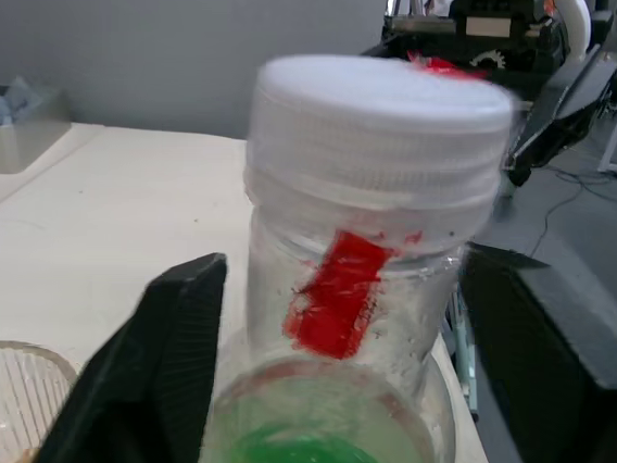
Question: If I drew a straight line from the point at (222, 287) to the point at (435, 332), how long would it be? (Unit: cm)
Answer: Somewhere around 4.7 cm.

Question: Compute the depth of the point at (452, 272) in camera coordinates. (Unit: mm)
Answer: 81 mm from the camera.

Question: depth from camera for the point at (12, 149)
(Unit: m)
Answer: 0.444 m from the camera.

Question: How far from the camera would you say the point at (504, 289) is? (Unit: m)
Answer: That's 0.073 m.

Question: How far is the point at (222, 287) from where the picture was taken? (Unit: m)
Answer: Its depth is about 0.096 m.

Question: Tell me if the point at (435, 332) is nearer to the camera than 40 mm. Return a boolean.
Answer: false

